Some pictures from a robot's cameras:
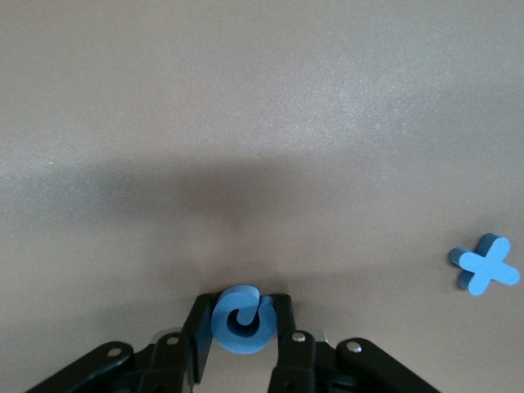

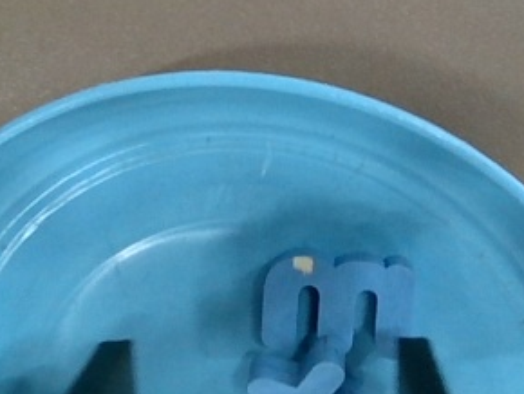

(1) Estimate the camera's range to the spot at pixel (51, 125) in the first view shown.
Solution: Estimated at 14.3 cm.
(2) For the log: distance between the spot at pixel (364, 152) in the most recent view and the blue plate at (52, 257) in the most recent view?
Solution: Around 8.5 cm.
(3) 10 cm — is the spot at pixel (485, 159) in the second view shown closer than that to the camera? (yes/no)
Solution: no
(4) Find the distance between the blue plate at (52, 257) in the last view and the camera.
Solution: About 18.6 cm from the camera.
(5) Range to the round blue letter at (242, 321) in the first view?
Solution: Maybe 14.7 cm.
